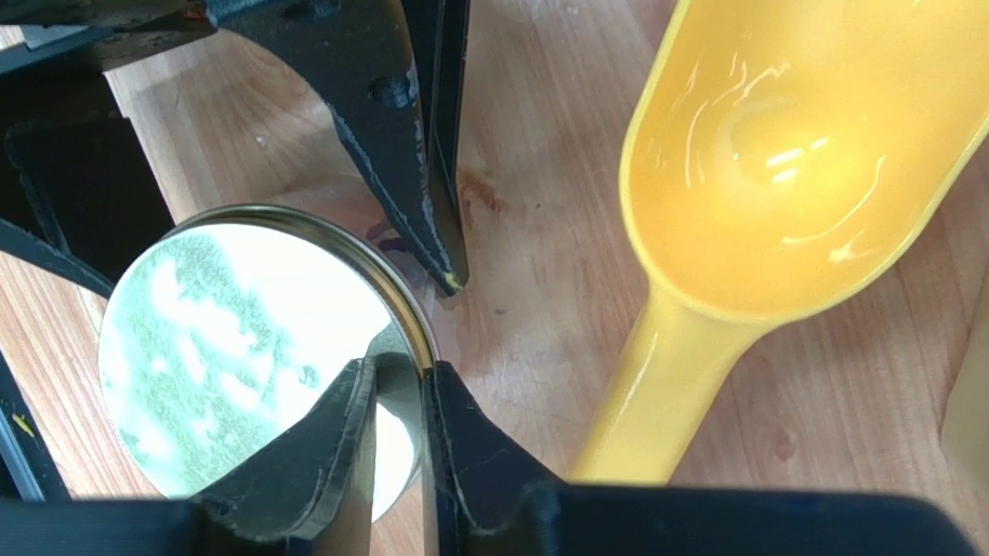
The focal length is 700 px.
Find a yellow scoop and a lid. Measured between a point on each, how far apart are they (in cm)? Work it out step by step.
Yellow scoop: pixel (867, 21), depth ≈ 13.7 cm
Lid: pixel (252, 304), depth ≈ 15.4 cm
Offset across the image ≈ 13.7 cm
Depth offset = 15.4 - 13.7 = 1.7 cm
Distance = √(offset across the image² + depth offset²) = √(13.7² + 1.7²) = 13.8 cm
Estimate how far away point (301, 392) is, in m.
0.155
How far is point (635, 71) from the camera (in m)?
0.179
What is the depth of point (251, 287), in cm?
15.3
